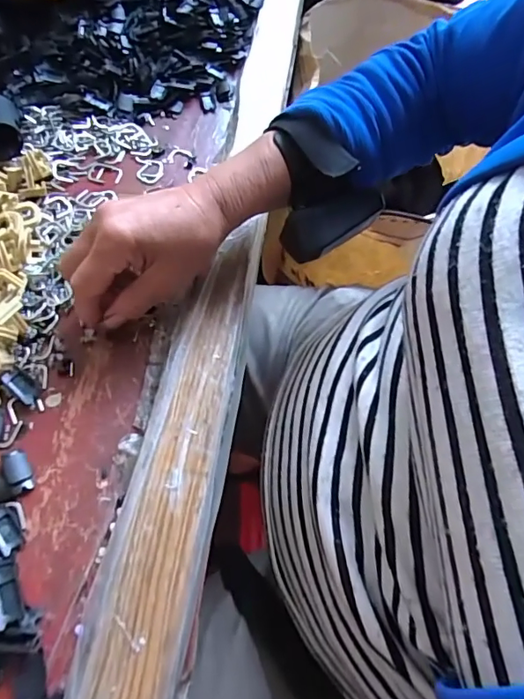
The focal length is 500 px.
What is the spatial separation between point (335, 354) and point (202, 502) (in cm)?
11.5

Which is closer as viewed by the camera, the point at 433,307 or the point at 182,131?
the point at 433,307

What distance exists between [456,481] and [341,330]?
0.169 metres

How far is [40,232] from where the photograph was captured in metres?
0.349

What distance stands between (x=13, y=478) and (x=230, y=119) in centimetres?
31.7

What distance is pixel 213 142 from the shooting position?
415 millimetres

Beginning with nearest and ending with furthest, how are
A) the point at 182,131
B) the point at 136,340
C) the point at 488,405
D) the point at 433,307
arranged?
the point at 488,405 → the point at 433,307 → the point at 136,340 → the point at 182,131

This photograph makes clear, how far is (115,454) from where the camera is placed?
29.9 cm

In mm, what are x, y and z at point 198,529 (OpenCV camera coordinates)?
(-34, 89, 277)

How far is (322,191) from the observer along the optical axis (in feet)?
1.025

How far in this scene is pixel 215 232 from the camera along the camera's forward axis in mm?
291

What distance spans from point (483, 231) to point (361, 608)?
7.13 inches

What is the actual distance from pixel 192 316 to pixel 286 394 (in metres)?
0.083

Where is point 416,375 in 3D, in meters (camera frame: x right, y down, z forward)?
(0.058, 0.008, 0.202)

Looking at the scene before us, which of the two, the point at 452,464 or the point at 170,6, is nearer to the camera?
the point at 452,464

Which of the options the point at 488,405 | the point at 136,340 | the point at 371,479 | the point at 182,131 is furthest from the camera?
the point at 182,131

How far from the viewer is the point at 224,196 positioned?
11.34 inches

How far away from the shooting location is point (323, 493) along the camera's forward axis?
0.931 ft

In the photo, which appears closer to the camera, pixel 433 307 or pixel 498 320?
pixel 498 320

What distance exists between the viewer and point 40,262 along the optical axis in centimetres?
33.8

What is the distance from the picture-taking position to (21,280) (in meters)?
0.314

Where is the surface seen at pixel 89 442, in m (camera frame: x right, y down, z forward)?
(-0.102, 0.052, 0.301)

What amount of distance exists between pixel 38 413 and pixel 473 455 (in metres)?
0.241
